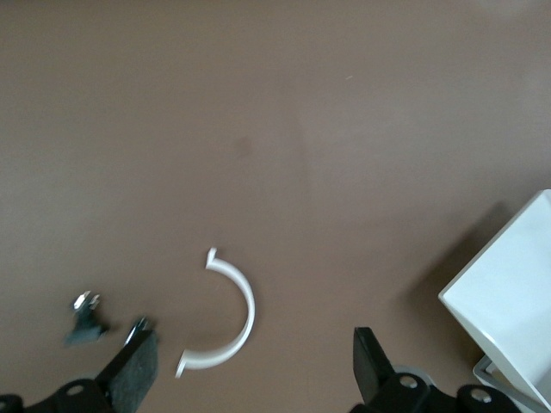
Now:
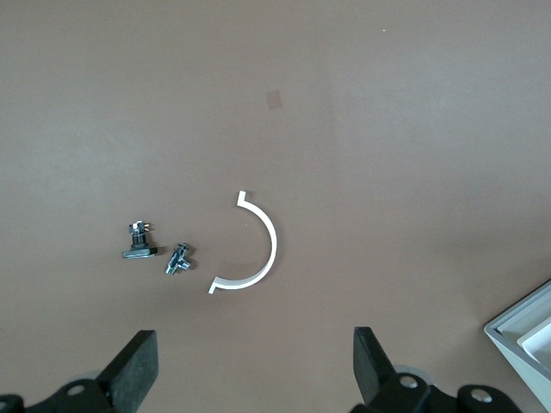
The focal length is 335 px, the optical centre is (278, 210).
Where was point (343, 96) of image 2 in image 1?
[314, 142]
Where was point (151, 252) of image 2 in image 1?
[101, 330]
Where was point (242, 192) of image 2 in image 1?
[211, 250]
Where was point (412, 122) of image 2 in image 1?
[384, 166]
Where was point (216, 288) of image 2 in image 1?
[186, 365]
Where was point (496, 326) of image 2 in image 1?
[484, 367]
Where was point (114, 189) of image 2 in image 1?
[52, 258]
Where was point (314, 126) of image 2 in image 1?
[287, 173]
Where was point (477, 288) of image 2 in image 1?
[460, 329]
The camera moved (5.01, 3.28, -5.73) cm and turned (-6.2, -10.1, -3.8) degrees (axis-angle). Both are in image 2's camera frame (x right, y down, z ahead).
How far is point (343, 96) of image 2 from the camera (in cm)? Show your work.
In image 1: (314, 142)
Lens distortion: small
Without the rotation = (314, 142) rotated by (6.2, 10.1, 3.8) degrees = (384, 105)
Disparity in x = 384 − 343 = 41 px
Pixels from centre = 384 − 278 = 106 px
Depth = (focal length × move right − pixels from centre × move ahead) / disparity = (335 × 5.01 − 106 × (-5.73)) / 41 = (1678.35 − (-607.38)) / 41 = 2285.73 / 41 = 55.7 cm
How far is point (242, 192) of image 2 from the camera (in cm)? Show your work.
In image 1: (211, 250)
Lens distortion: small
Without the rotation = (211, 250) rotated by (6.2, 10.1, 3.8) degrees = (270, 211)
Disparity in x = 270 − 242 = 28 px
Pixels from centre = 270 − 278 = -8 px
Depth = (focal length × move right − pixels from centre × move ahead) / disparity = (335 × 5.01 − (-8) × (-5.73)) / 28 = (1678.35 − 45.84) / 28 = 1632.51 / 28 = 58.3 cm
